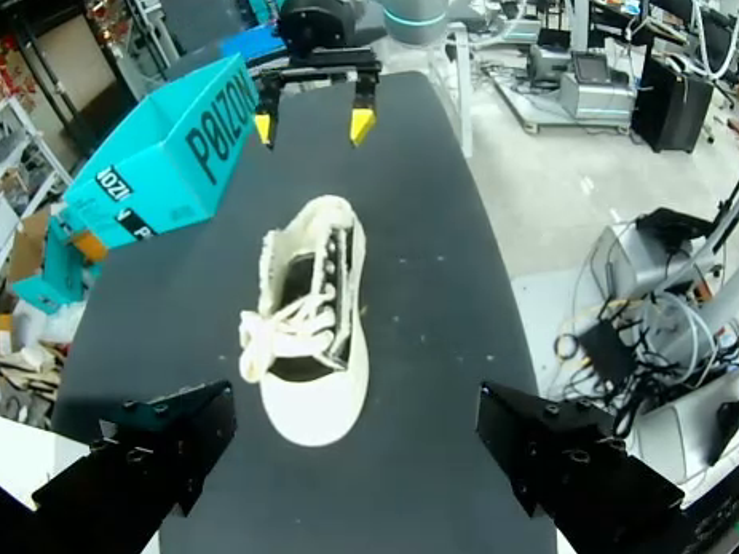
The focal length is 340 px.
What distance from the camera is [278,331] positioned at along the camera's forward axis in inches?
9.90

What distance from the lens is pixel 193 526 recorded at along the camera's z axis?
0.776 ft

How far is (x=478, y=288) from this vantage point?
13.28 inches

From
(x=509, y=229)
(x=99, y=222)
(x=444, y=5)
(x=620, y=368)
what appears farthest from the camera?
(x=509, y=229)

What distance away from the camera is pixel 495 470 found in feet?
0.772

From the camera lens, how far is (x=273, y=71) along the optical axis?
1.049 feet

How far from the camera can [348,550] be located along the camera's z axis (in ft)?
0.706

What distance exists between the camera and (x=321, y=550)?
0.218 meters

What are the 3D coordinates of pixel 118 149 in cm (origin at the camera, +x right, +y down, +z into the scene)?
(-54.8, -28.0, 55.1)

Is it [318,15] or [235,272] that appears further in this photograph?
[235,272]

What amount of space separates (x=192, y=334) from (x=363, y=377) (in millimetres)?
230

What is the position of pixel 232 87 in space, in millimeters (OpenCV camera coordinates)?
(-274, -384, 563)

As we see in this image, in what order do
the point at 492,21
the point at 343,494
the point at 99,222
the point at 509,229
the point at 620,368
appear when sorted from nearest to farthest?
the point at 343,494 < the point at 99,222 < the point at 620,368 < the point at 509,229 < the point at 492,21

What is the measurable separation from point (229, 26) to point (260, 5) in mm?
267

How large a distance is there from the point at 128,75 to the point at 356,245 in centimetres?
409.8

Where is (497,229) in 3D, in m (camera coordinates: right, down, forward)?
(0.507, -0.187, 1.264)

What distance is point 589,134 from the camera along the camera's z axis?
4.994 feet

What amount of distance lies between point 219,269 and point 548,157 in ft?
5.334

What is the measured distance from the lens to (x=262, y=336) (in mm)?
248

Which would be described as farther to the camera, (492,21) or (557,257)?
(492,21)

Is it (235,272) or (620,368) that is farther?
(620,368)

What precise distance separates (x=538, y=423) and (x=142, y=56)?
4258 mm

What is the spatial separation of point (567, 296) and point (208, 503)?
3.574 feet
